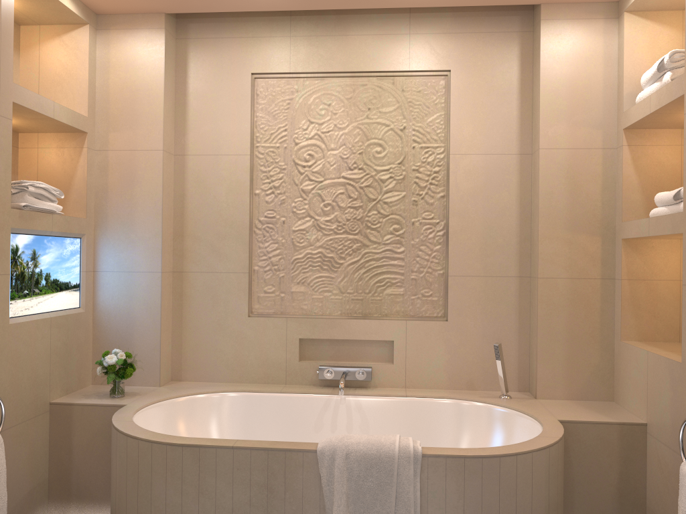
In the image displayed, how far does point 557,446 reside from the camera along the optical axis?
226cm

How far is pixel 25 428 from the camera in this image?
2.58 metres

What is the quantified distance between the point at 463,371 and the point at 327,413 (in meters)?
0.75

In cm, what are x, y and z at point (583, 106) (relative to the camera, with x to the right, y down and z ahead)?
(119, -74, 292)

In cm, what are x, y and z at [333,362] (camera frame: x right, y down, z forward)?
(-5, 57, 319)

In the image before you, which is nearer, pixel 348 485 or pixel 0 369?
pixel 348 485

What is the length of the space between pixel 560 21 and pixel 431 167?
94 cm

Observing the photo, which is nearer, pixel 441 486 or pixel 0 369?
pixel 441 486

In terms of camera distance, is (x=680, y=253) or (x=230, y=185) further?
(x=230, y=185)

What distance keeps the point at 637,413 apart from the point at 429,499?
1147 mm

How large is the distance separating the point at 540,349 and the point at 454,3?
1.77 metres

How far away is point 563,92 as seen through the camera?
293 cm

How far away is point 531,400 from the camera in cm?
290

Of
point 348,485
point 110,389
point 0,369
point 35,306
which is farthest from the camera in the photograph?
point 110,389

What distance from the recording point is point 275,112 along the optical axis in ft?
10.6

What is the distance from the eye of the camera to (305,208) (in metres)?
3.22

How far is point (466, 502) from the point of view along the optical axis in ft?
6.80

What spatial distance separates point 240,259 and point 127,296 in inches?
24.2

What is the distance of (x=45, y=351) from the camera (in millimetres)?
2720

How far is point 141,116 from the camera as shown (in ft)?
10.2

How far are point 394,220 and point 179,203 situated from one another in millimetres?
1178

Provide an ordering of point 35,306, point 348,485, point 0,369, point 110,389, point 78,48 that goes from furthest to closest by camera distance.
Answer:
point 78,48, point 110,389, point 35,306, point 0,369, point 348,485

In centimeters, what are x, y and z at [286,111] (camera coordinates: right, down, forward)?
(-31, -79, 323)
